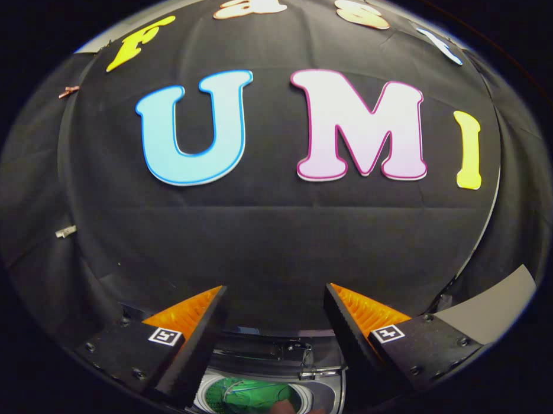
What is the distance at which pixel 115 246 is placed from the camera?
0.530 metres

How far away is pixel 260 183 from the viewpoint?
43.6 centimetres

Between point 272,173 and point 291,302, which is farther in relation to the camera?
point 291,302

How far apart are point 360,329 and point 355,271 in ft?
1.562

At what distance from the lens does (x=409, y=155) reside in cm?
38.7

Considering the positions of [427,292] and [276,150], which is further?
[427,292]

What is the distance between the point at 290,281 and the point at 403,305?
19.47 inches

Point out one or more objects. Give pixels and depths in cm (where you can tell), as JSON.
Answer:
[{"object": "small clip", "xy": [65, 231]}, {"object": "green garment", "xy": [249, 395]}, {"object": "washing machine", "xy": [272, 359]}, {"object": "pale grey panel", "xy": [497, 312]}, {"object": "black cloth wall", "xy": [272, 241], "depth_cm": 47.6}]

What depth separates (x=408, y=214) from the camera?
433 millimetres

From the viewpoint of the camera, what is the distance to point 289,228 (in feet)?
1.523

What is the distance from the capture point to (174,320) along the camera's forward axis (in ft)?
0.270

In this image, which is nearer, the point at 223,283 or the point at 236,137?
the point at 236,137

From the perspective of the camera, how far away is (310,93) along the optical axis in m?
0.364

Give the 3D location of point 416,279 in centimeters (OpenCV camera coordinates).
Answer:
(48.9, 28.6, 49.9)

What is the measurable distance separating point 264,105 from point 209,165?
0.204m

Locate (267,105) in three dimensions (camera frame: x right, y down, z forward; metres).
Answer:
(-0.022, -0.263, 0.380)

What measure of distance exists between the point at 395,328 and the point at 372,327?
16mm

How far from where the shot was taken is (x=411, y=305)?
1.774ft
